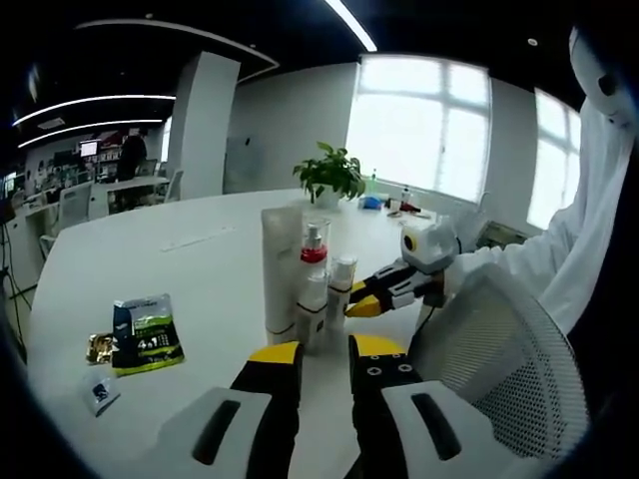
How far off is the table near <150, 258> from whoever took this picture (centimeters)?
38.9 cm
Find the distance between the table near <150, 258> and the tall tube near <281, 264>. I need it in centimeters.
42.3 cm
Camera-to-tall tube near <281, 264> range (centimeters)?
21.2 cm
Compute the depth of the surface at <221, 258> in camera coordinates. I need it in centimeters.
46.1 cm
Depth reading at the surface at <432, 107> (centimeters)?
193.2 cm
